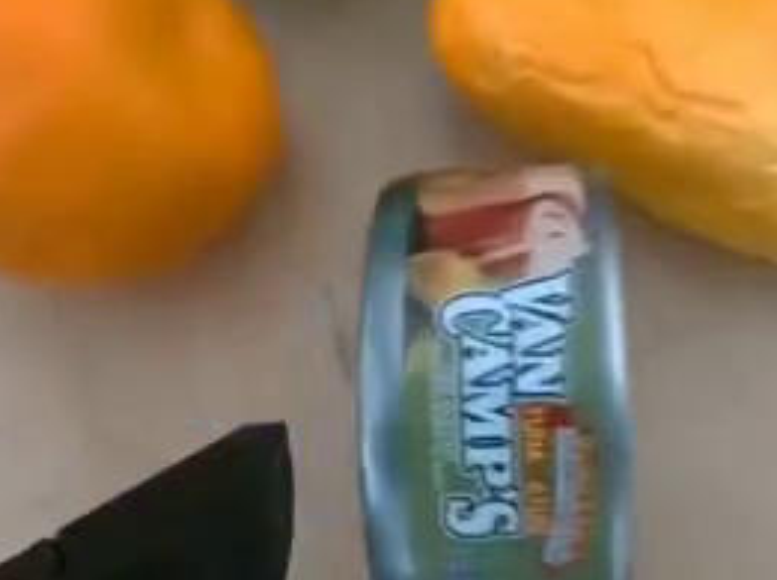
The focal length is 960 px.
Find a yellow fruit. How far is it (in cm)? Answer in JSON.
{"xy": [715, 90], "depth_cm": 17.3}
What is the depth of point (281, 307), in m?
0.220
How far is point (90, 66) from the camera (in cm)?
16.3
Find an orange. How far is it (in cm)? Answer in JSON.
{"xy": [66, 90], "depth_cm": 16.1}
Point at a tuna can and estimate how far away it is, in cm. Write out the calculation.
Position in the image: (486, 453)
Edges: (358, 414), (629, 414)
Span in pixels = 629 − 358 = 271 px
Real span ≈ 3.7 cm
Depth = focal length × real span ÷ span in pixels = 960 × 3.7 ÷ 271 = 13.1 cm
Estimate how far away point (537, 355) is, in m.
0.130
